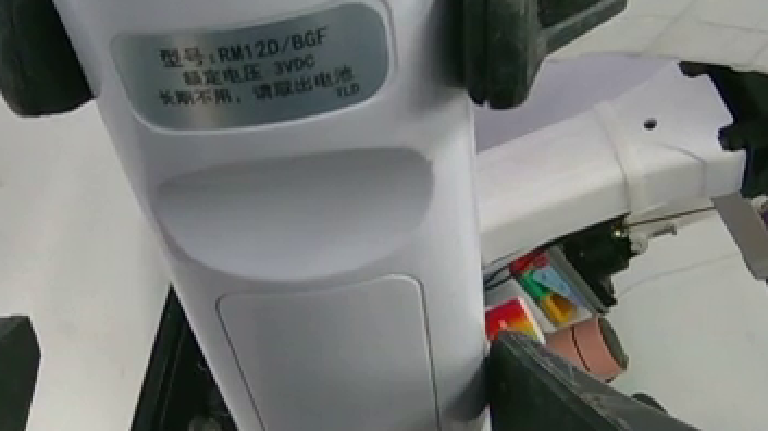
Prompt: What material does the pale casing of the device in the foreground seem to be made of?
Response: Smooth hard plastic

Prompt: Can you tell me the distance from the gripper's fingers to the white remote at (290, 127)? In centimeters, please. Digits only.
Response: 6.6

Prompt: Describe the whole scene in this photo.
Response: A pale plastic device with a silver label printed in Chinese fills much of the view, with dark gripper parts around the edges. Behind it on the right are a white arm-like piece, some small brightly coloured items and a pinkish-brown round object. Much of the background is a plain, light surface.

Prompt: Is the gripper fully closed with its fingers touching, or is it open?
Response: Open, at least partly

